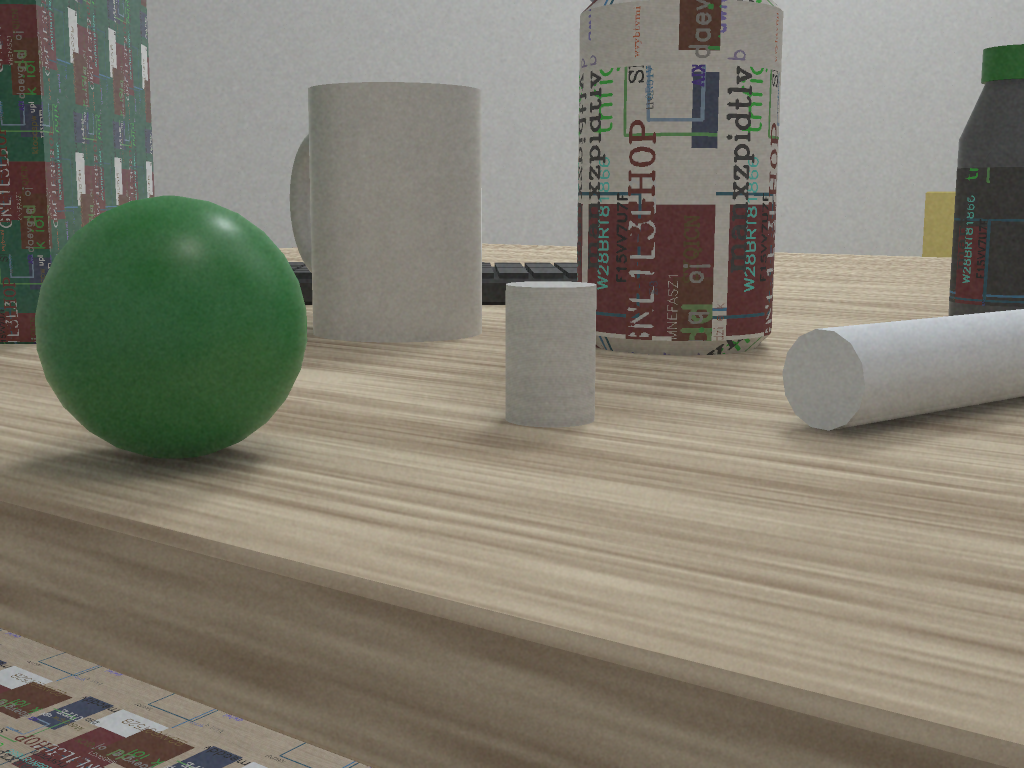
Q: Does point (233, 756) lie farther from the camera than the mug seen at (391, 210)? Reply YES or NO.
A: YES.
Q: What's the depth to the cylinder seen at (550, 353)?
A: About 0.294 m.
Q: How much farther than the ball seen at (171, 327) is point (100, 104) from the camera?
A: About 0.295 m.
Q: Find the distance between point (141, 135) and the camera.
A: About 0.596 m.
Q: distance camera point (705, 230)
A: About 0.424 m.
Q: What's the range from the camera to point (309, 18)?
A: About 3.671 m.
